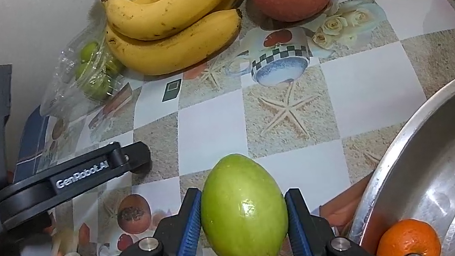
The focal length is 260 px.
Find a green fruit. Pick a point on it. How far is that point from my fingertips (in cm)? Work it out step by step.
Where the fingertips would meet: at (242, 200), depth ≈ 12.9 cm
Green fruit: at (243, 213), depth ≈ 9.5 cm
Ahead = object depth − fingertip depth = 9.5 − 12.9 = -3.4 cm
Right of the fingertips ≈ 0.0 cm
Down from the fingertips ≈ -0.4 cm
Distance = √(ahead² + right² + down²) = √((-3.4)² + 0.0² + (-0.4)²) = 3.4 cm
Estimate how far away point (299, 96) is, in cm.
18.2
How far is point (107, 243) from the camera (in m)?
0.229
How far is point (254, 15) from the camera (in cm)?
24.1
